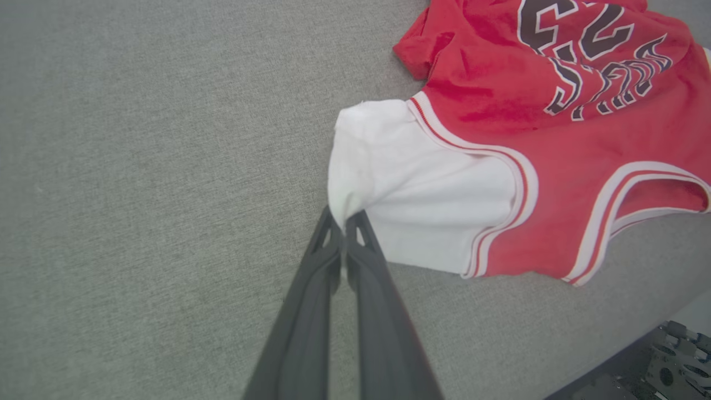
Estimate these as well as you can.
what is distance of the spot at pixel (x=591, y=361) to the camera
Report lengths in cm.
18.3 cm
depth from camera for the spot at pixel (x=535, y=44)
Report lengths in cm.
22.2 cm
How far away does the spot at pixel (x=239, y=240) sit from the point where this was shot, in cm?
17.0 cm
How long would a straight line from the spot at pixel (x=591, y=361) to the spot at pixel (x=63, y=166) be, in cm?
39.3 cm
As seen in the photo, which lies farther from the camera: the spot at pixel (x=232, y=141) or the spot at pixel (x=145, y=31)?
The spot at pixel (x=145, y=31)
